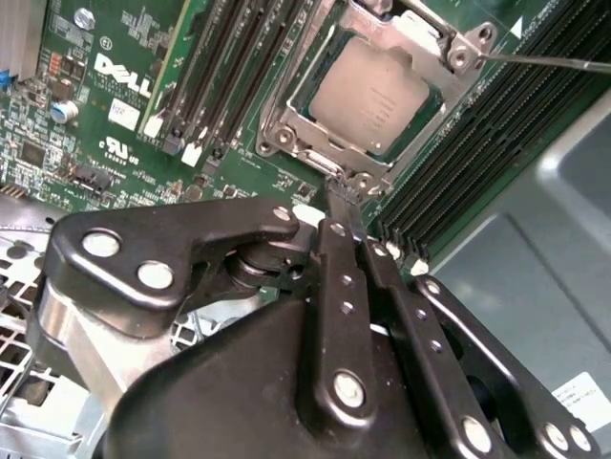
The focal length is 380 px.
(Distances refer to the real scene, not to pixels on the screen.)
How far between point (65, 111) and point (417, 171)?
172 millimetres

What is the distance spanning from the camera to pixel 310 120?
0.576 ft

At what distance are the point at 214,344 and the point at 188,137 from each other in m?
0.130

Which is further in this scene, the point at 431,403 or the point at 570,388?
the point at 570,388

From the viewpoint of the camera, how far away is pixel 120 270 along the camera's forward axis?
0.220 feet

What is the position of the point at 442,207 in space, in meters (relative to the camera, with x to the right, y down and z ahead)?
(0.074, -0.010, 0.203)

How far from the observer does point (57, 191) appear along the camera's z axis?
0.208 meters

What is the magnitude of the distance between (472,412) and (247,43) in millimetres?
154

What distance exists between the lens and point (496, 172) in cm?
19.2

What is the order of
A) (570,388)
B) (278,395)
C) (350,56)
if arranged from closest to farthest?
(278,395), (570,388), (350,56)

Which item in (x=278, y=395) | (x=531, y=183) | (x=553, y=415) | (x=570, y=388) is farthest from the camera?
(x=531, y=183)

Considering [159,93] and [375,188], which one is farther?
[375,188]

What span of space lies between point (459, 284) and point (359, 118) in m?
0.103

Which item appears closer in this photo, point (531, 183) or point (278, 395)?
point (278, 395)

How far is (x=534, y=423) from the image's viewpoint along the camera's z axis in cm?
8.3

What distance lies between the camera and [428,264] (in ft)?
0.747

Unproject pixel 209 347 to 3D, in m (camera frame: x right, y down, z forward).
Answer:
(-0.017, 0.021, 0.066)

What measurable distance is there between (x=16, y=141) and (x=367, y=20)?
0.594 ft

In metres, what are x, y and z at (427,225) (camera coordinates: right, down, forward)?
(0.068, -0.001, 0.210)

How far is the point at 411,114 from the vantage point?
0.170 metres

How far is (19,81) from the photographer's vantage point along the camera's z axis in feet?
0.569

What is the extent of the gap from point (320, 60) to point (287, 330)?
5.03 inches

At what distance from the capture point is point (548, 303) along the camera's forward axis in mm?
151
